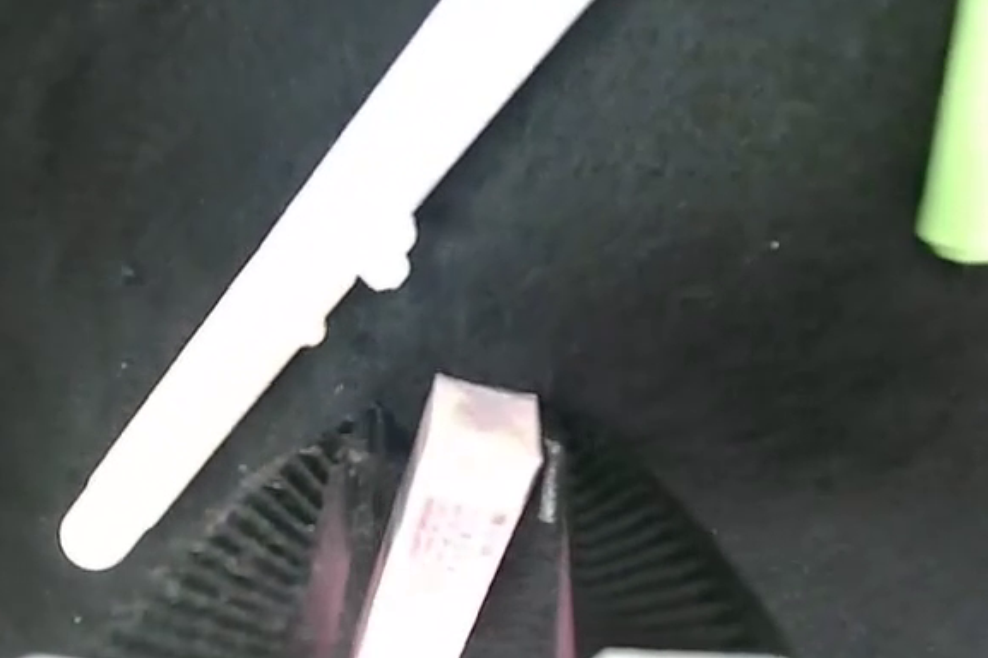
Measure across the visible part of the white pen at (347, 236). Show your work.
Physical span ~ 1.8 cm
Edges: (293, 197), (405, 279)
Apparent span = sqrt((405 - 293)**2 + (279 - 197)**2) = 139 px
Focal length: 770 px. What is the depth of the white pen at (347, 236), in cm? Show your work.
Distance = focal length * physical span / apparent span = 770 * 1.8 / 139 = 10.0 cm
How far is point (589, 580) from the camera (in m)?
0.09
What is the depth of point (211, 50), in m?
0.10
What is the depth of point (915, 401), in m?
0.11
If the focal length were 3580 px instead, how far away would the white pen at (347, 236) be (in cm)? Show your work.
Distance = focal length * physical span / apparent span = 3580 * 1.8 / 139 = 46.4 cm
